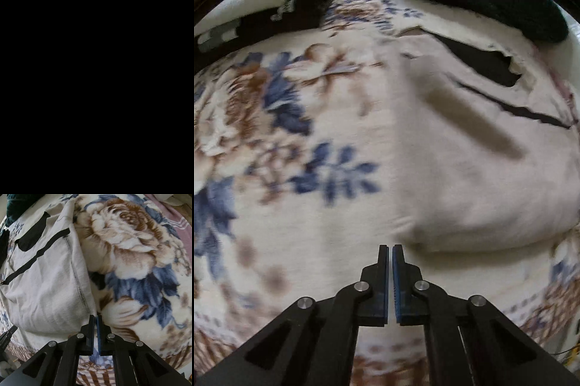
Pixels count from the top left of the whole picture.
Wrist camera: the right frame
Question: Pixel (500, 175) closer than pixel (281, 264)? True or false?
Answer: false

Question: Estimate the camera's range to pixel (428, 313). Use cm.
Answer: about 5.8 centimetres

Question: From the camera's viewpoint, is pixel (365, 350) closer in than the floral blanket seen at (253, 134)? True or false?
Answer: true

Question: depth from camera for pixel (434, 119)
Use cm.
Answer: about 15.8 centimetres

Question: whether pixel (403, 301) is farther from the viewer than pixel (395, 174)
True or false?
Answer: false

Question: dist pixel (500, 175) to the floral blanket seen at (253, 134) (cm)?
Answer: about 23.8 centimetres

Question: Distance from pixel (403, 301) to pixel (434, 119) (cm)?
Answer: about 15.2 centimetres

